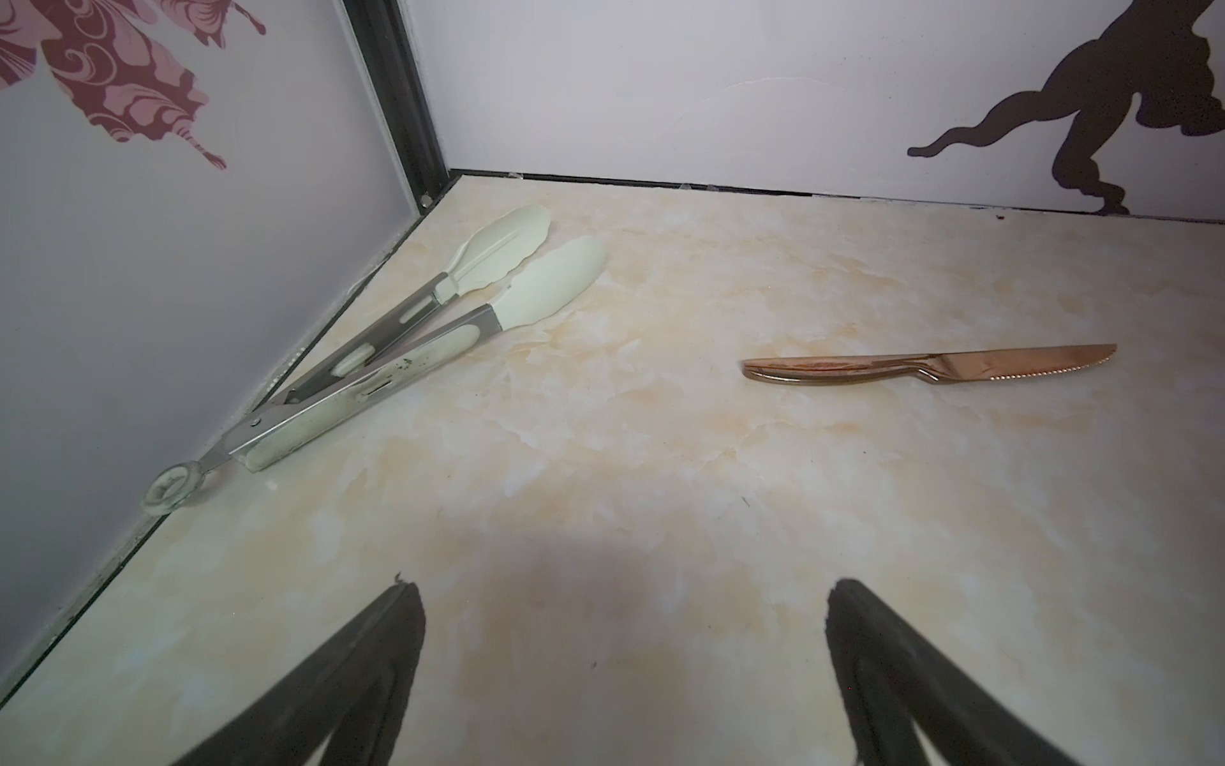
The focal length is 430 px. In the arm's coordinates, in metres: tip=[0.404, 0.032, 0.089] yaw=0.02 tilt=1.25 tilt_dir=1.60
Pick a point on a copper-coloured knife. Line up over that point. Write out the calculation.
Copper-coloured knife: at (1010, 362)
Going straight down, the gripper lands at: (620, 692)
Error right in the image ≈ 0.223 m
Error up in the image ≈ 0.140 m
Image right, in the arm's axes = (cos(yaw), sin(yaw)) = (cos(0.02), sin(0.02)) = (1.000, 0.020)
Image up, in the arm's axes = (-sin(yaw), cos(yaw)) = (-0.020, 1.000)
Move = error right × image right + error up × image up = 0.223 × (1.000, 0.020) + 0.140 × (-0.020, 1.000) = (0.220, 0.144) m
New position = tip + move = (0.404, 0.032) + (0.220, 0.144) = (0.624, 0.176) m
Distance to move = √(0.220² + 0.144²) = 0.263 m
Lined up before the move (within 0.02 m)? 0.263 ≥ 0.02, so no
